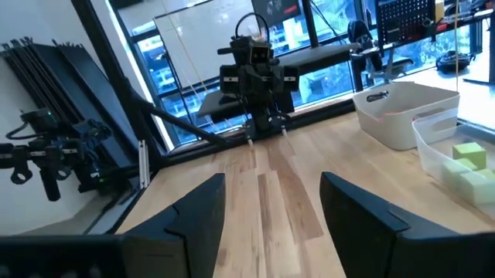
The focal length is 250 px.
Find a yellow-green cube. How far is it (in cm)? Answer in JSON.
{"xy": [456, 167], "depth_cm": 32.2}
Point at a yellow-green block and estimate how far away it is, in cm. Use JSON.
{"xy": [476, 191], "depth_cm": 30.6}
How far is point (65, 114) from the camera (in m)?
2.523
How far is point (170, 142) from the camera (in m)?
3.638
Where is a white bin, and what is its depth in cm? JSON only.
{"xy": [411, 100], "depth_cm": 59.9}
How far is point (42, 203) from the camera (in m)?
2.752
